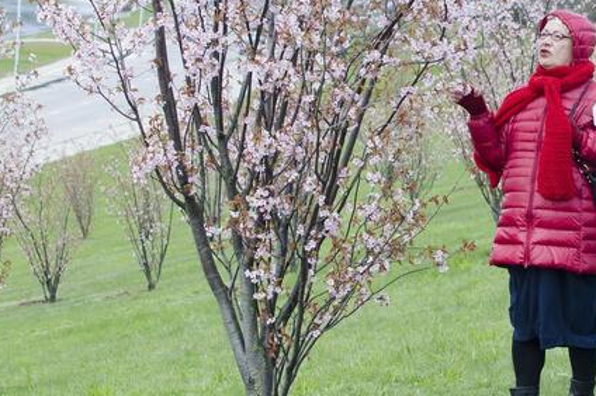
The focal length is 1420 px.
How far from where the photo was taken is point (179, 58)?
6996mm

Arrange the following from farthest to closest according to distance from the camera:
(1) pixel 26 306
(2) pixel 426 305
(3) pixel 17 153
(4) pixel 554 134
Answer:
(1) pixel 26 306 > (3) pixel 17 153 > (2) pixel 426 305 > (4) pixel 554 134

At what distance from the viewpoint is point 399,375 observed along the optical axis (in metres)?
9.38

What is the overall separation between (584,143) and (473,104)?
538 millimetres

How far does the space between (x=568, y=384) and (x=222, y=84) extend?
9.47 feet

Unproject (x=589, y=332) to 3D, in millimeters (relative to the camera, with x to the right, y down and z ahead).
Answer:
(1350, 621, 6590)

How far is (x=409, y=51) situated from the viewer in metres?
6.71

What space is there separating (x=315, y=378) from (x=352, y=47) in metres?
3.67

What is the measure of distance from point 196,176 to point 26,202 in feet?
50.8

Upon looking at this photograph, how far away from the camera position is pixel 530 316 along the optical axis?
21.7 ft

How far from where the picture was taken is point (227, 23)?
660 cm

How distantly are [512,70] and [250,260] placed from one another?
870 cm

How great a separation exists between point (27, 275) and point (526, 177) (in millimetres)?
20114

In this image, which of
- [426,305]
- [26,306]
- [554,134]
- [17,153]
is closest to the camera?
[554,134]

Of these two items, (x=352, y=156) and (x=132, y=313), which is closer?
(x=352, y=156)

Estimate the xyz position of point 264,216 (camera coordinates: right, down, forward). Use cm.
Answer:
(-16, 9, 670)

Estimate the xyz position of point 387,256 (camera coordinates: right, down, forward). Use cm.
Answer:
(43, 28, 677)

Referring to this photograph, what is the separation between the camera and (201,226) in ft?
23.1

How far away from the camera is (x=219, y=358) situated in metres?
11.8

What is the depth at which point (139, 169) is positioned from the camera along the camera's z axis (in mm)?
6794

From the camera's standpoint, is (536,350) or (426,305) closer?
(536,350)

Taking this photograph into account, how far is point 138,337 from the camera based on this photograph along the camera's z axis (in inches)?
578

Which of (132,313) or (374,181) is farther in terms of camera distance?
(132,313)
